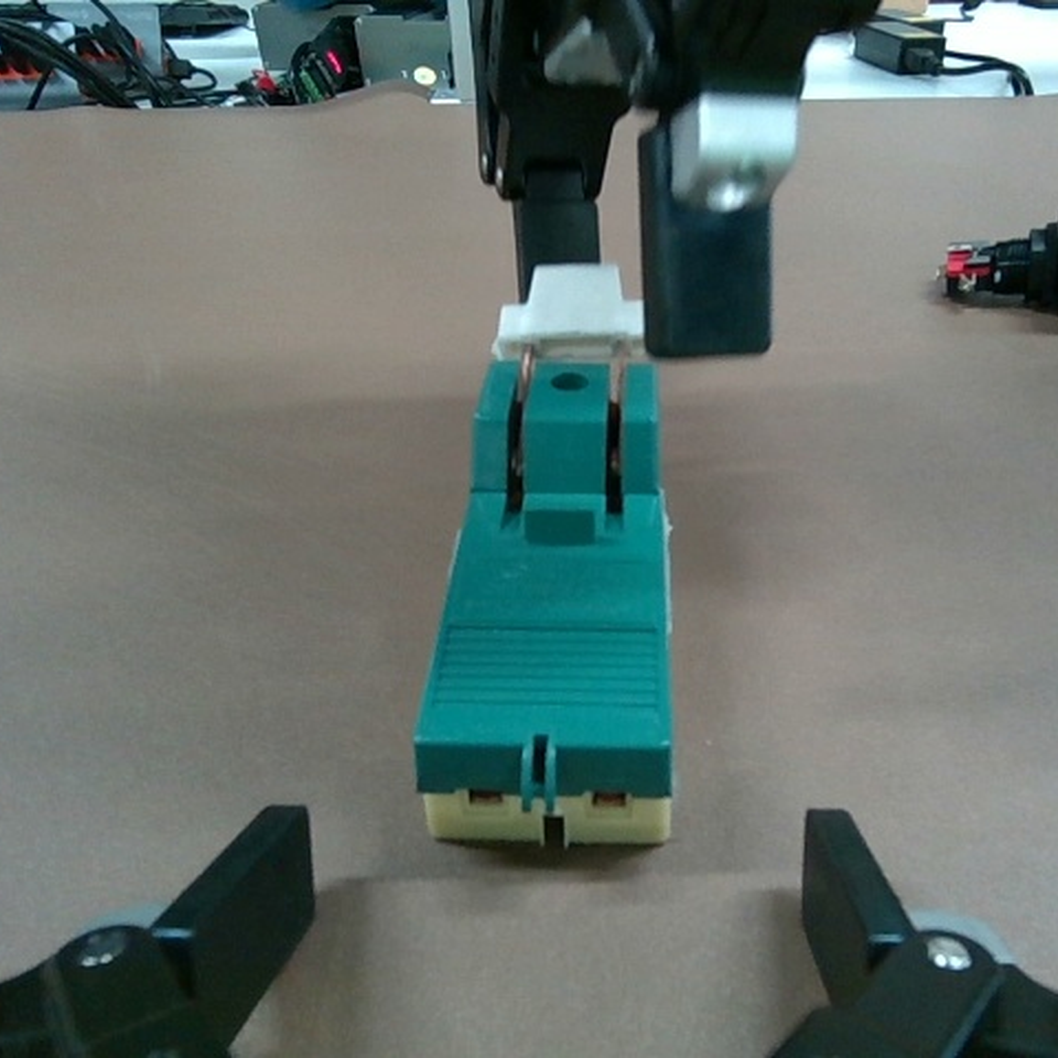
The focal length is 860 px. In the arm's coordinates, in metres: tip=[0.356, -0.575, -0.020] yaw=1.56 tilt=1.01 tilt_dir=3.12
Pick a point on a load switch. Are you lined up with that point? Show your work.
Load switch: pixel (552, 640)
Where the gripper would land if it went straight down: (555, 861)
Offset right in the picture: about 0.000 m
Offset up in the picture: about 0.021 m
Picture right, in the arm's axes = (cos(yaw), sin(yaw)) = (cos(1.56), sin(1.56)) = (0.011, 1.000)
Picture up, in the arm's axes = (-sin(yaw), cos(yaw)) = (-1.000, 0.011)
Move = offset right * picture right + offset up * picture up = 0.000 * (0.011, 1.000) + 0.021 * (-1.000, 0.011) = (-0.021, 0.000) m
New position = tip + move = (0.356, -0.575) + (-0.021, 0.000) = (0.335, -0.575) m
Distance to move = sqrt((-0.021)^2 + 0.000^2) = 0.021 m
Lined up (within 0.02 m)? 0.021 >= 0.02, so no
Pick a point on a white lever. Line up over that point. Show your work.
White lever: pixel (565, 311)
Where the gripper would land if it went straight down: (555, 861)
Offset right in the picture: about 0.001 m
Offset up in the picture: about 0.112 m
Picture right, in the arm's axes = (cos(yaw), sin(yaw)) = (cos(1.56), sin(1.56)) = (0.011, 1.000)
Picture up, in the arm's axes = (-sin(yaw), cos(yaw)) = (-1.000, 0.011)
Move = offset right * picture right + offset up * picture up = 0.001 * (0.011, 1.000) + 0.112 * (-1.000, 0.011) = (-0.112, 0.002) m
New position = tip + move = (0.356, -0.575) + (-0.112, 0.002) = (0.244, -0.573) m
Distance to move = sqrt((-0.112)^2 + 0.002^2) = 0.112 m
Lined up before moving (within 0.02 m)? 0.112 >= 0.02, so no
